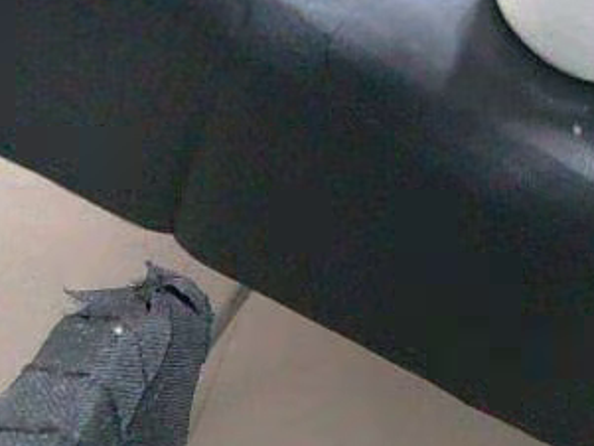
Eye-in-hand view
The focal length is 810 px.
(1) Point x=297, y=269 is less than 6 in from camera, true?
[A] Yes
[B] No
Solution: B
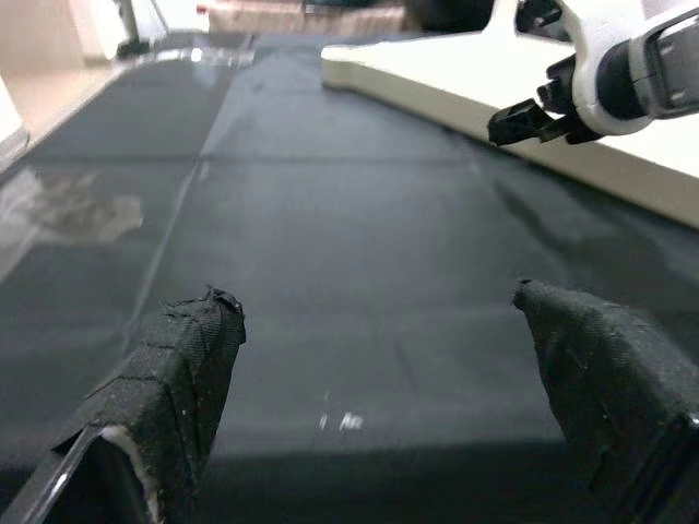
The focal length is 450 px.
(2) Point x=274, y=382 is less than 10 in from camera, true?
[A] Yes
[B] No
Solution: A
